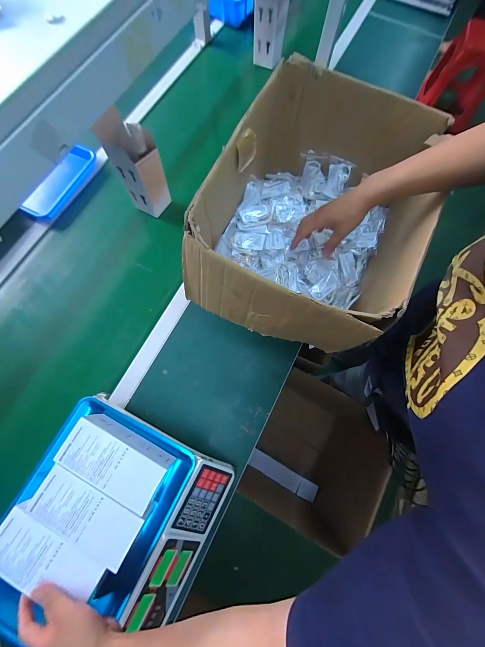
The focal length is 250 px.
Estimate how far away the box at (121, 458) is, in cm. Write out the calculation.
Opposite edges: (68, 434), (156, 490)
Real size: about 16.9 cm
Size in the image = sqrt((156 - 68)^2 + (490 - 434)^2) = 104 px
Distance = focal length * real size / size in the image = 250 * 16.9 / 104 = 40.6 cm
